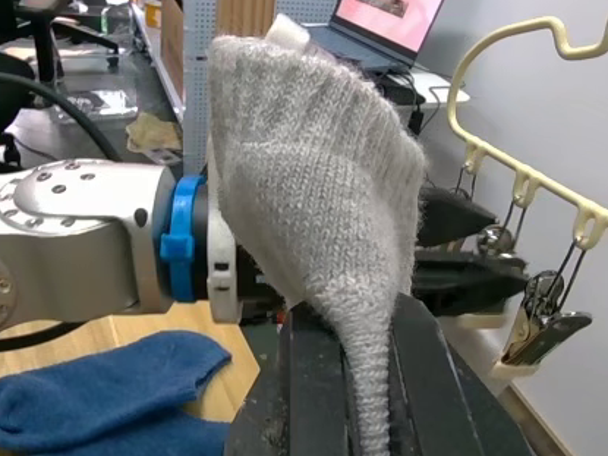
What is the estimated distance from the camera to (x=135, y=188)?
0.747 ft

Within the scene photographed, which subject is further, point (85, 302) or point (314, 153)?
point (85, 302)

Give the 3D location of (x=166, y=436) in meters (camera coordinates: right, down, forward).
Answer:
(-0.098, 0.148, 0.402)

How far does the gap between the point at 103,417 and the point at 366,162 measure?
37.1 cm

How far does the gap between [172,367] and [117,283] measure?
0.779 feet

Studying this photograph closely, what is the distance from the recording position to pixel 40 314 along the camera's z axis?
22.8 centimetres

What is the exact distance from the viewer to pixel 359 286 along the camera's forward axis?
0.080 meters

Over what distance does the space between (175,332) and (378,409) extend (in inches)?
17.21

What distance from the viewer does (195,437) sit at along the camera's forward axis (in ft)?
1.334

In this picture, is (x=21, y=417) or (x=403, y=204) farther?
(x=21, y=417)

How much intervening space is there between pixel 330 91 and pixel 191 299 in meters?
0.162

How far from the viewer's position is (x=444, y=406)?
0.065 metres

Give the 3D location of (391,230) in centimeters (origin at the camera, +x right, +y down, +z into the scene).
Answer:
(1.5, 0.1, 9.6)

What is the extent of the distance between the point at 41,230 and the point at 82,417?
24.0 cm

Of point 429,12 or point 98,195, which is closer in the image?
point 98,195

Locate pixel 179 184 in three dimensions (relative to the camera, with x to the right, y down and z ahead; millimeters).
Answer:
(-53, -19, 245)

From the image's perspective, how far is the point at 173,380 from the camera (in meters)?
0.435

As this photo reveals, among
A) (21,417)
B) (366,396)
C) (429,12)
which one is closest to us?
(366,396)

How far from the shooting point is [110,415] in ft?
1.314

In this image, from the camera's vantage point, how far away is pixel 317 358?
0.072 m

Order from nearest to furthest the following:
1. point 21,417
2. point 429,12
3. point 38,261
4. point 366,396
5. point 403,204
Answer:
point 366,396
point 403,204
point 38,261
point 21,417
point 429,12

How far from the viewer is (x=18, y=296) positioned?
8.68 inches
